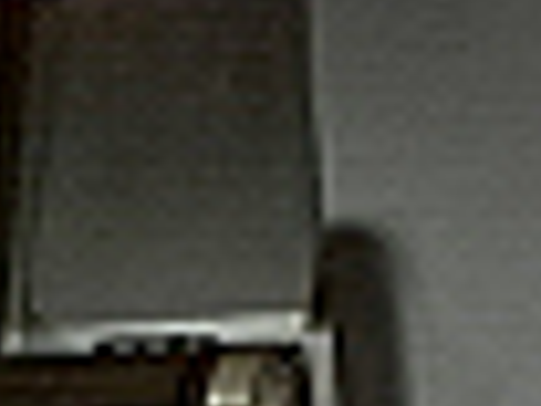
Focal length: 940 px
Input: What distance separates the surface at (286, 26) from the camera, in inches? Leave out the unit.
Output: 20.2
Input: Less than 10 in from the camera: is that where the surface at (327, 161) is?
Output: no
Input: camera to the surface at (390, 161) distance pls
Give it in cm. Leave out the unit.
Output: 43.7
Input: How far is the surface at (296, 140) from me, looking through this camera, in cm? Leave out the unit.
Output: 48.7
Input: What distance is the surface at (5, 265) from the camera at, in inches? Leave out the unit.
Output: 20.0
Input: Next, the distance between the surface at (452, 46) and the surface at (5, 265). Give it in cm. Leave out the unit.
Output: 25.5
